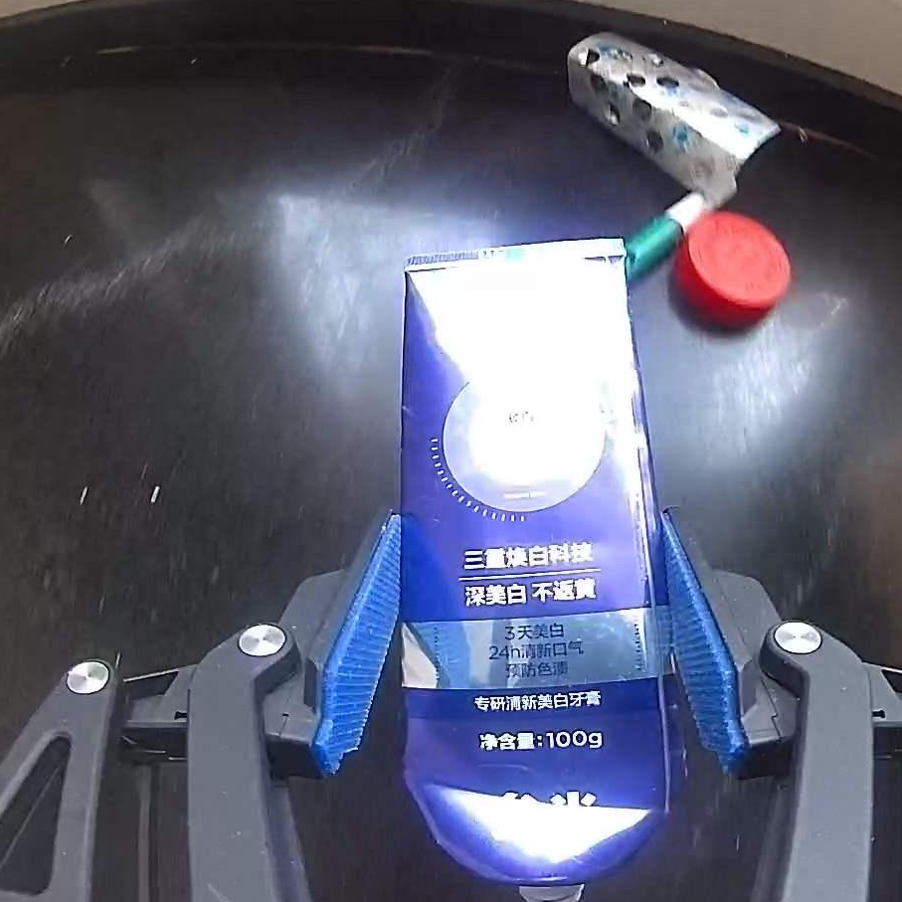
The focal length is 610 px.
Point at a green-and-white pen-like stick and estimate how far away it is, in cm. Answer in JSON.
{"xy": [661, 234], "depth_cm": 27.7}
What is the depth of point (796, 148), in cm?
34.0
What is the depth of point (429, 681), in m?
0.109
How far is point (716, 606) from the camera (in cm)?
9.0
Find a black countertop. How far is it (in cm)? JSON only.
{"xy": [124, 373], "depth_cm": 23.3}
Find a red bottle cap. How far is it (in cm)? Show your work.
Position in the image: (731, 270)
Opposite edges: (686, 232), (773, 310)
Span in the image = √((773 − 686)² + (310 − 232)²) = 117 px
True span ≈ 5.4 cm
Depth = focal length × true span / span in the image = 610 × 5.4 / 117 = 28.2 cm
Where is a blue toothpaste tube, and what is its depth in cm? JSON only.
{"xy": [527, 482], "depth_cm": 12.3}
